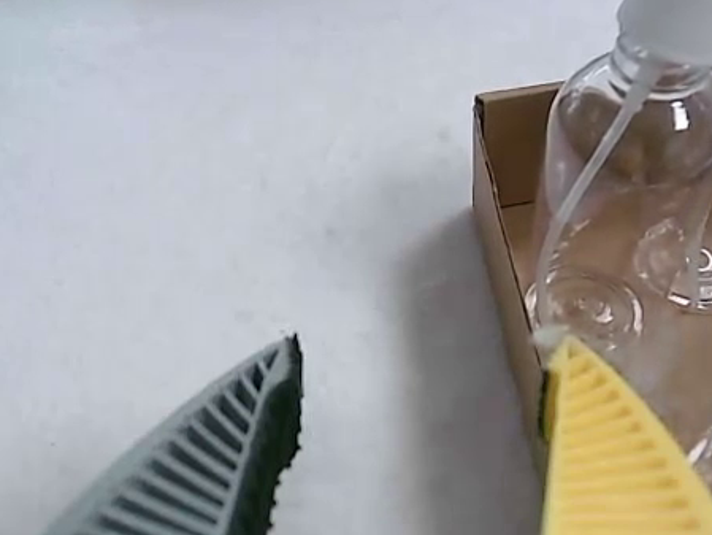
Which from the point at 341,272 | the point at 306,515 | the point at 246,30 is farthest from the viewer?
the point at 246,30

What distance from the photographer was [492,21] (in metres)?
0.339

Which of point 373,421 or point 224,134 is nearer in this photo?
point 373,421

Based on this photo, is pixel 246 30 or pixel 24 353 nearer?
pixel 24 353

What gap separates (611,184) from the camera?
182 millimetres

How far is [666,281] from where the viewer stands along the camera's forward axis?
23.2 centimetres

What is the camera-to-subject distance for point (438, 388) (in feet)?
0.730

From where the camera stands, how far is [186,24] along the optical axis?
36.1 centimetres

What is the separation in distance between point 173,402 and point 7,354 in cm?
6.5

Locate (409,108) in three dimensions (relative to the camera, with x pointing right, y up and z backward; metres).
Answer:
(0.023, 0.068, -0.306)

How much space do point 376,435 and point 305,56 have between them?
195mm

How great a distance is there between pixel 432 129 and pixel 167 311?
13.0cm

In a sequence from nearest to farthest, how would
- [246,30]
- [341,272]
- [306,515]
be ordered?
1. [306,515]
2. [341,272]
3. [246,30]

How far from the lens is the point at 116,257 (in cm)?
26.8

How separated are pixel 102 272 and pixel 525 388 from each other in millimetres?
159

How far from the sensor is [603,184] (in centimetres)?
18.3

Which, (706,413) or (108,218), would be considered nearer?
(706,413)

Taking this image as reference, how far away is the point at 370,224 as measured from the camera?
0.875ft

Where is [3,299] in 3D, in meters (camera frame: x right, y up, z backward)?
(-0.128, -0.011, -0.261)

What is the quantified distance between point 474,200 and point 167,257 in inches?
4.54

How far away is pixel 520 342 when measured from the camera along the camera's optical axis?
193 millimetres

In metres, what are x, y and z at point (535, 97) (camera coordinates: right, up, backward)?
(0.056, 0.053, -0.224)

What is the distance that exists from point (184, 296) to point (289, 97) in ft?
0.366
